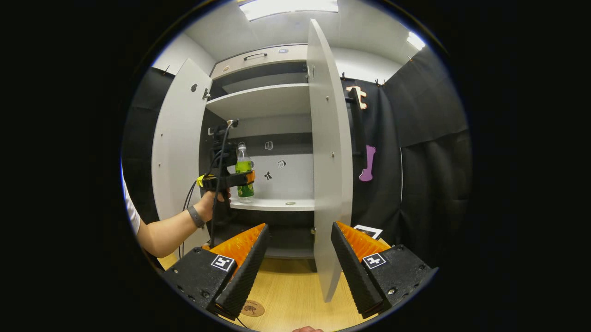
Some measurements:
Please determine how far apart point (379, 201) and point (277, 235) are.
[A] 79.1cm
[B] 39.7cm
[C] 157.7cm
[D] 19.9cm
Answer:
[A]
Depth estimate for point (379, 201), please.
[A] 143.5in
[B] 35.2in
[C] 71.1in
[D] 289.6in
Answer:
[B]
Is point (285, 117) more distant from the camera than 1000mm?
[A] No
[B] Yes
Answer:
[A]
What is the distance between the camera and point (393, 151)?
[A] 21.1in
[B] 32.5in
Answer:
[B]
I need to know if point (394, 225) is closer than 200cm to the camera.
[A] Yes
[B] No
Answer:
[A]
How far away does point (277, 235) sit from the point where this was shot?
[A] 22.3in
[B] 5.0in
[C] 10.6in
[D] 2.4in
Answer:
[A]
